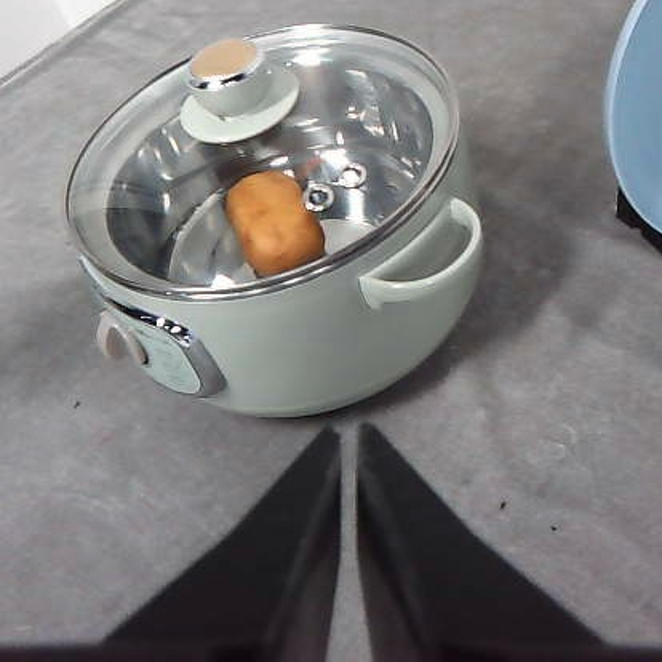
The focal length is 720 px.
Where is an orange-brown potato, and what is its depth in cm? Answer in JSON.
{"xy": [280, 234], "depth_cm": 44.2}
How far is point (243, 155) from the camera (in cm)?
52.5
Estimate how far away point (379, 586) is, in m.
0.091
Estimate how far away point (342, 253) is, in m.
0.359
